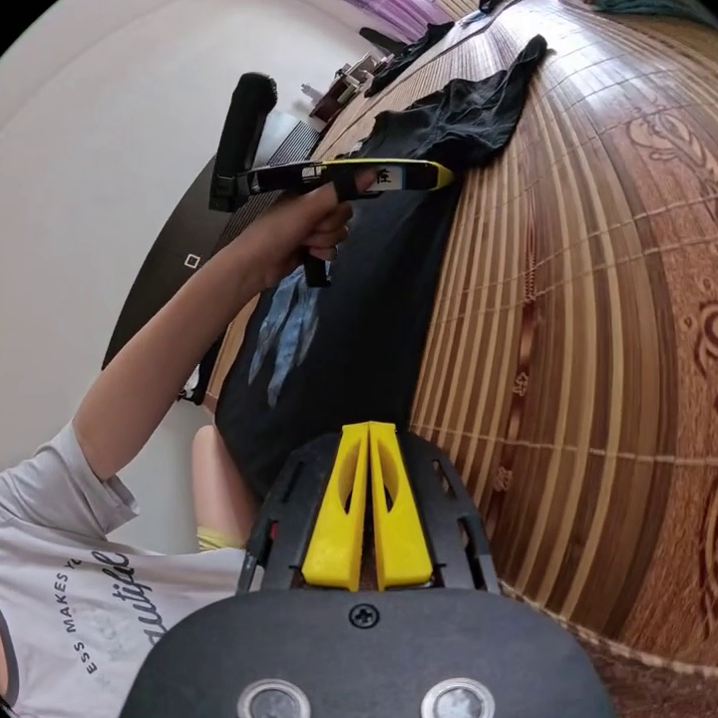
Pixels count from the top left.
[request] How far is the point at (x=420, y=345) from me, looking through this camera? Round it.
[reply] 0.28 m
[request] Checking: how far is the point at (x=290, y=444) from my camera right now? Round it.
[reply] 0.42 m
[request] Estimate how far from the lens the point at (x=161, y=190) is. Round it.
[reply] 1.61 m
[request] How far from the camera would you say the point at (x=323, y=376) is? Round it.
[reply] 0.40 m
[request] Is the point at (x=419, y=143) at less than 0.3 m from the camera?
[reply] no
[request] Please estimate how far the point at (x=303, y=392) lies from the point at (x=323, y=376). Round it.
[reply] 0.06 m
